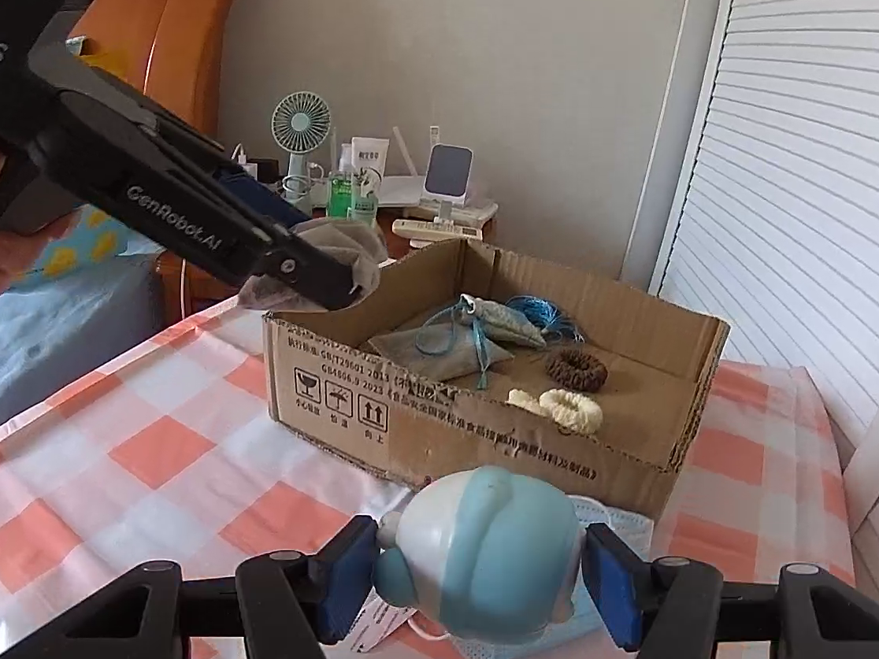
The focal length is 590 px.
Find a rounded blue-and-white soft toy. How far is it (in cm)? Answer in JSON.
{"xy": [482, 553], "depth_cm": 11.7}
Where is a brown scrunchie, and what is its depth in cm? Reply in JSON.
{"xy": [576, 370], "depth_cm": 43.6}
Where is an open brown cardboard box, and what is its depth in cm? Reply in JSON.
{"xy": [376, 408], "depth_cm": 32.2}
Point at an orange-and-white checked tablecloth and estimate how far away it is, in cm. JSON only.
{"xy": [131, 455], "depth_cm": 32.7}
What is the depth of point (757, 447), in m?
0.42
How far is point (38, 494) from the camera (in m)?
0.28
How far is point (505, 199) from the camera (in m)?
1.08
